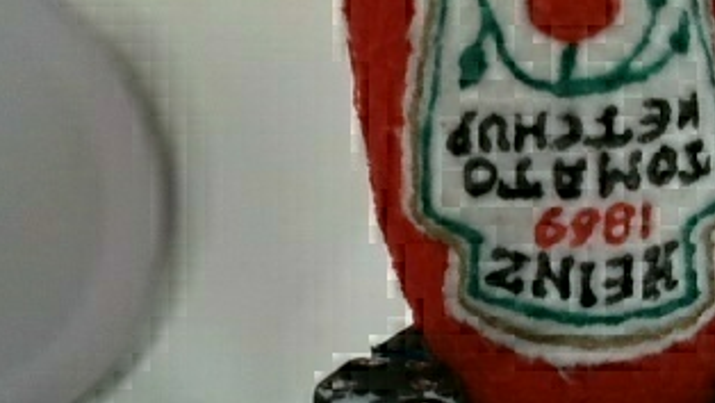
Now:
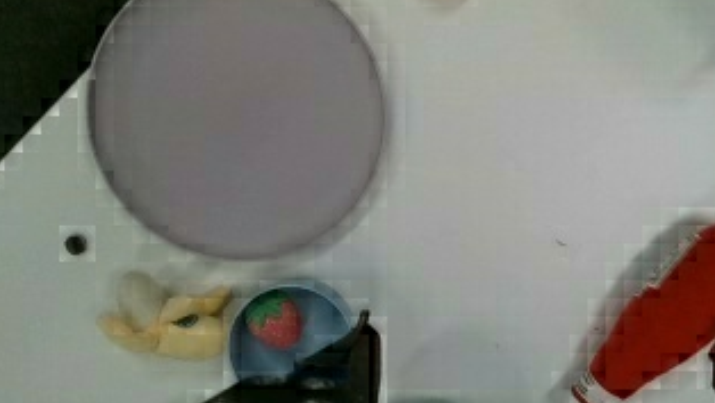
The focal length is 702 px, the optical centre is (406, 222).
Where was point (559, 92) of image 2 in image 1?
out of view
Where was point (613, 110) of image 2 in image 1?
out of view
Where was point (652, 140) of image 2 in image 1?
out of view
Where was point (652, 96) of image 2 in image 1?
out of view
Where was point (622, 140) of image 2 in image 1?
out of view
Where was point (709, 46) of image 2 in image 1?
out of view
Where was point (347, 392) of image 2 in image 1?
on the gripper
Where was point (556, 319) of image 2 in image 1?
out of view
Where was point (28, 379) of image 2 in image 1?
out of view
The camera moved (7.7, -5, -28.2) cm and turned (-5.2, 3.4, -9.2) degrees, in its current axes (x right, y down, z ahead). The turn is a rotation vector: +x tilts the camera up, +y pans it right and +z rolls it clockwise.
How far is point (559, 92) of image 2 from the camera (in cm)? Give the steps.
Same point in image 1: out of view, so can't triangulate
Estimated depth ≈ 61.3 cm
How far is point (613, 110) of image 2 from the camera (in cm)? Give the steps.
Same point in image 1: out of view, so can't triangulate
Estimated depth ≈ 61.1 cm
